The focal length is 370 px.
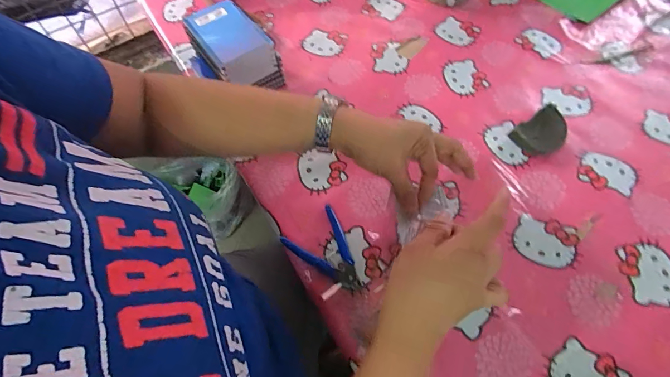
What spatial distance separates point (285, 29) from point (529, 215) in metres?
0.564

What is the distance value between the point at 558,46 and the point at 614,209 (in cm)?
34.5

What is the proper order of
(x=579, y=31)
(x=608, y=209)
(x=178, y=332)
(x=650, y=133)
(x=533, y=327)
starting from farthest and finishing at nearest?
(x=579, y=31) → (x=650, y=133) → (x=608, y=209) → (x=533, y=327) → (x=178, y=332)

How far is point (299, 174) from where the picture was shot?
563 mm

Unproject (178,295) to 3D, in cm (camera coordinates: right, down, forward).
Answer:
(-9.5, 6.5, 22.3)

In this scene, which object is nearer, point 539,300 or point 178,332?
point 178,332

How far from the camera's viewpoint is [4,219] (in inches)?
6.91

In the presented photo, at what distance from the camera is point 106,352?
0.176 metres

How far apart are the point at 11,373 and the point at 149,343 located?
0.055 metres

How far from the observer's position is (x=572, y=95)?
624 millimetres

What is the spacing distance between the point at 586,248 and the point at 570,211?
5.6cm

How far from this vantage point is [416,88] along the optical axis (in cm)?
65.1

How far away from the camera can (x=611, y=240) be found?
0.493m

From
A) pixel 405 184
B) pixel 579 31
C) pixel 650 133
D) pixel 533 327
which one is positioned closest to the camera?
pixel 405 184

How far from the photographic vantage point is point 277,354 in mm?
354

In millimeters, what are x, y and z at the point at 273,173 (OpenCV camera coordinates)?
(-95, -23, 570)

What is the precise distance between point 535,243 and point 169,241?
46.1cm

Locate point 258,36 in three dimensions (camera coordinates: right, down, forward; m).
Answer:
(-0.116, -0.230, 0.554)

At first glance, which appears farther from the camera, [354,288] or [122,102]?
[354,288]

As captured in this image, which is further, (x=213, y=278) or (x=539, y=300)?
(x=539, y=300)

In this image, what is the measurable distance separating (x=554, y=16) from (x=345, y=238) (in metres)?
0.626

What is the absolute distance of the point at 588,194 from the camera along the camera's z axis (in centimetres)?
52.9

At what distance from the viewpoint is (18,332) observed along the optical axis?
15.8 cm
